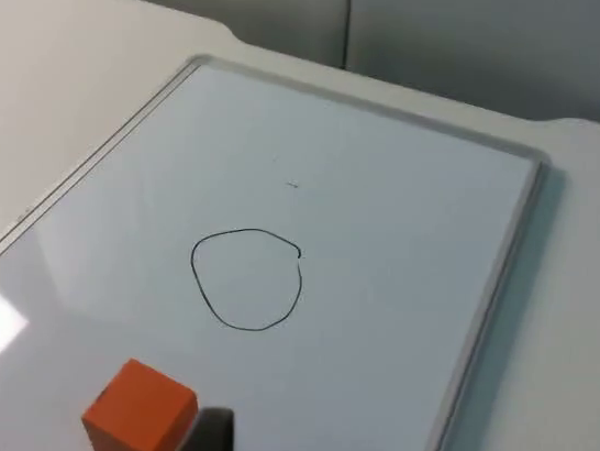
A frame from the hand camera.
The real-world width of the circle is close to 3.3 inches.
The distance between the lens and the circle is 20.8 inches.
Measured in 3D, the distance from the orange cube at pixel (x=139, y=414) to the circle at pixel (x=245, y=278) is 6.6 inches.
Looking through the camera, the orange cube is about 15.5 inches away.
